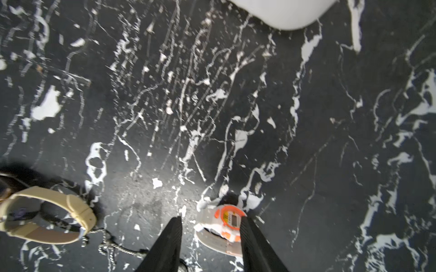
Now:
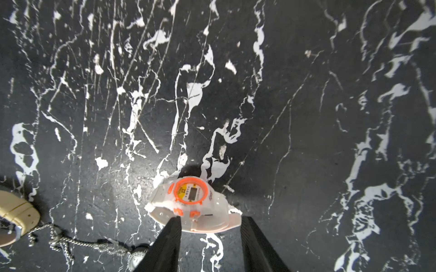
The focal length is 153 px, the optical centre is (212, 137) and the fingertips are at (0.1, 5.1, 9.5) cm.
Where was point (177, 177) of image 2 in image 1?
[218, 203]
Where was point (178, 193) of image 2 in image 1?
[223, 218]
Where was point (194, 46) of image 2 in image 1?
[244, 103]
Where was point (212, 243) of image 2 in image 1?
[240, 267]
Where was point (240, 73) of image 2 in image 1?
[278, 128]
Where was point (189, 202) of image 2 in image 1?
[234, 228]
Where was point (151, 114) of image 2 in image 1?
[204, 150]
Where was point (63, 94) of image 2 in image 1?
[137, 125]
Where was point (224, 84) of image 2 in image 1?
[265, 134]
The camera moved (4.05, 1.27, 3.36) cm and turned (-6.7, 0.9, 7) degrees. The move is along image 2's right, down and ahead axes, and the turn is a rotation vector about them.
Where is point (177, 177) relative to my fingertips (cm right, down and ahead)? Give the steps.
Same point in image 1: (218, 203)
Lens distortion: small
With the camera's turn undone = (218, 203) rotated by (6.7, -0.9, -7) degrees = (222, 182)
Disparity in x = 222 − 177 = 45 px
Pixels from centre = 222 − 212 = 10 px
Depth = (focal length × move right − pixels from centre × move ahead) / disparity = (153 × 4.05 − 10 × 3.36) / 45 = (619.65 − 33.6) / 45 = 586.05 / 45 = 13.0 cm
Right of the camera ≈ -3.0 cm
Down from the camera ≈ 3.2 cm
From the fingertips = (right, down, depth) − fingertips = (-3.0, 3.2, 13.0) − (0.1, 5.1, 9.5) = (-3.1, -1.9, 3.5) cm
Between the fingers? no
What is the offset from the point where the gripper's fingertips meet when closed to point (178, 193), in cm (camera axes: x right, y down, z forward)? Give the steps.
Same point in image 1: (223, 218)
Lens distortion: small
With the camera's turn undone = (223, 218) rotated by (6.7, -0.9, -7) degrees = (228, 195)
Disparity in x = 228 − 178 = 50 px
Pixels from centre = 228 − 212 = 16 px
Depth = (focal length × move right − pixels from centre × move ahead) / disparity = (153 × 4.05 − 16 × 3.36) / 50 = (619.65 − 53.76) / 50 = 565.89 / 50 = 11.3 cm
Right of the camera ≈ -2.5 cm
Down from the camera ≈ 3.9 cm
From the fingertips = (right, down, depth) − fingertips = (-2.5, 3.9, 11.3) − (0.1, 5.1, 9.5) = (-2.6, -1.2, 1.8) cm
Between the fingers? no
